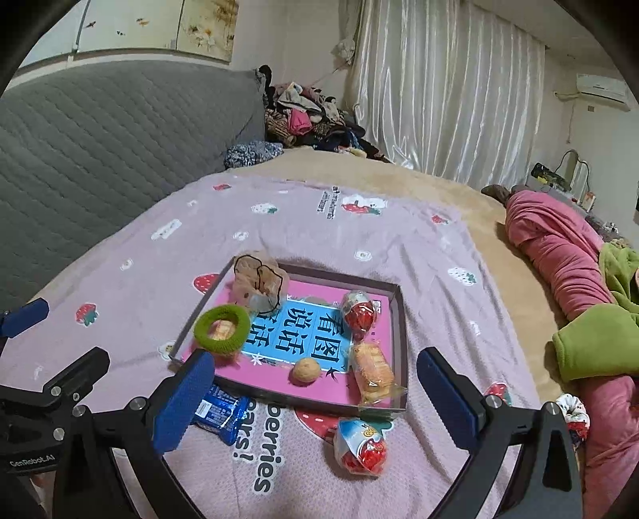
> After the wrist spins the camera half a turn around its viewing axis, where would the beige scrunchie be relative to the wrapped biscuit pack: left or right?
right
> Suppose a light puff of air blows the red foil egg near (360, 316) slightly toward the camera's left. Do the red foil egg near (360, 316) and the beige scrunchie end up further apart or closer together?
closer together
